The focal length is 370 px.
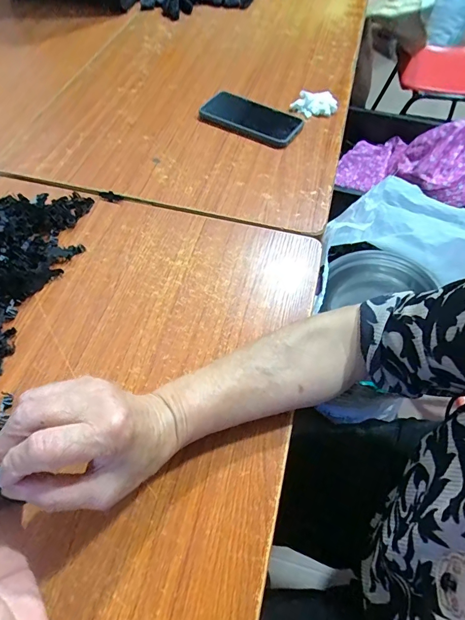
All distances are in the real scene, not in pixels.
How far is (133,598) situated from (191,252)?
347 mm

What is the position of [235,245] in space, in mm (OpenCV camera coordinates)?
(4, -83, 468)

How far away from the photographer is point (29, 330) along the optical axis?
405 millimetres

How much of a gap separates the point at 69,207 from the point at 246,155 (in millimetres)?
273

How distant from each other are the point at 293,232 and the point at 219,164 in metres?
0.18

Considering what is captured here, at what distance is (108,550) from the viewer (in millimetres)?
297

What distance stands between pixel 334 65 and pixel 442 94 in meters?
0.96

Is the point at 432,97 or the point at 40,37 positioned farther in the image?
the point at 432,97

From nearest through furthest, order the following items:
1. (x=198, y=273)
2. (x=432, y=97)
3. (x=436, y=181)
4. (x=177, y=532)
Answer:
(x=177, y=532) < (x=198, y=273) < (x=436, y=181) < (x=432, y=97)

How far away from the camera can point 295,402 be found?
0.33 m

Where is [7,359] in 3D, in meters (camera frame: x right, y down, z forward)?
(-0.236, 0.052, 0.384)

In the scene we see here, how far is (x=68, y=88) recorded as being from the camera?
0.68m

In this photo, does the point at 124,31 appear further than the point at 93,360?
Yes

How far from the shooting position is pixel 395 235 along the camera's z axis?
631 millimetres

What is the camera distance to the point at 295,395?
1.070 feet

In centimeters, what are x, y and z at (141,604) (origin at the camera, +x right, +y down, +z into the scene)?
(-6.9, 22.5, 27.9)

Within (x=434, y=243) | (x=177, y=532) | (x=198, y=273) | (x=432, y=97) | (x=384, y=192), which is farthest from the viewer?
(x=432, y=97)

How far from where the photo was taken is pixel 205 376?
322 mm

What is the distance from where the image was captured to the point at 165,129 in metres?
0.61

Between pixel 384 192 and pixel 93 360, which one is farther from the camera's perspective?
pixel 384 192

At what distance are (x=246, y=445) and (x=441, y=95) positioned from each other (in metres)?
1.65

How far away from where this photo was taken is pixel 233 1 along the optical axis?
2.958ft

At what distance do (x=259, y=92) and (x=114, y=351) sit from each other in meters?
0.58
